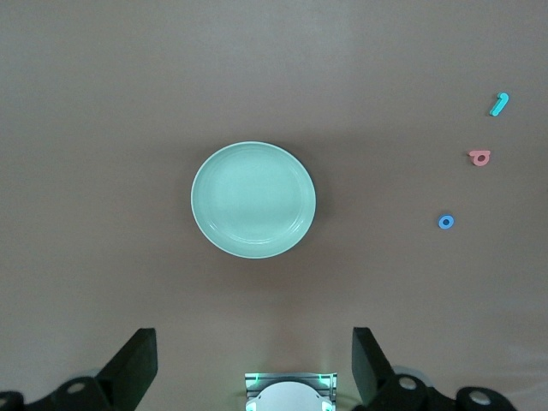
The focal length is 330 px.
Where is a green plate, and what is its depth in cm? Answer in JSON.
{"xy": [253, 196], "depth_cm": 54.7}
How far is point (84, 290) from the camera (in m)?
0.62
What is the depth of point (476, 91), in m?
0.49
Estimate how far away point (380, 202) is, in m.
0.55
